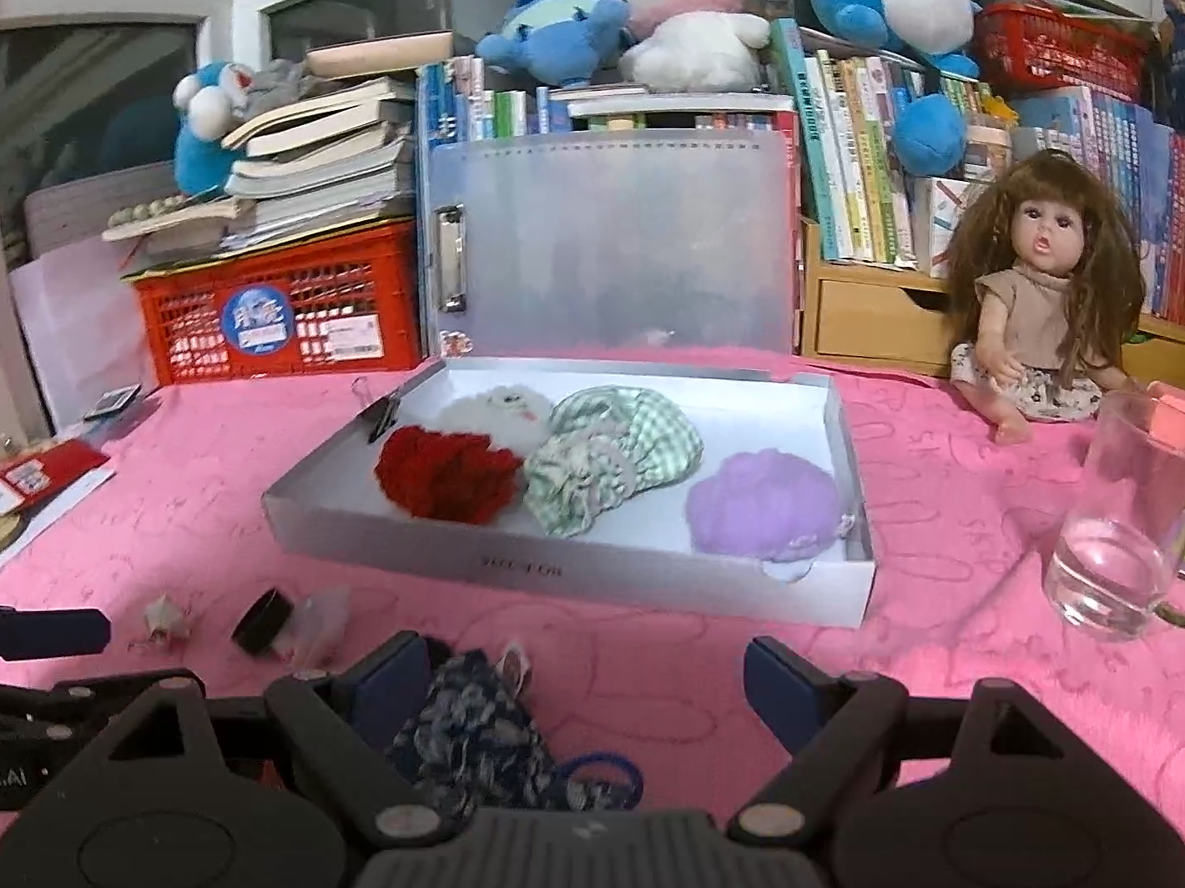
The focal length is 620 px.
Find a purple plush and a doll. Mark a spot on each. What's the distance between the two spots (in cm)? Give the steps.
Purple plush: pixel (768, 506), depth ≈ 26.5 cm
Doll: pixel (1046, 291), depth ≈ 39.0 cm
Offset in the image plane ≈ 34.2 cm
Depth offset = 39.0 - 26.5 = 12.5 cm
Total distance = √(offset in the image plane² + depth offset²) = √(34.2² + 12.5²) = 36.4 cm
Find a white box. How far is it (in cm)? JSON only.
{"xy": [300, 506], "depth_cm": 29.1}
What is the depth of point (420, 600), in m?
0.276
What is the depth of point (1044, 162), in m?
0.358
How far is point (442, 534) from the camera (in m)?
0.271
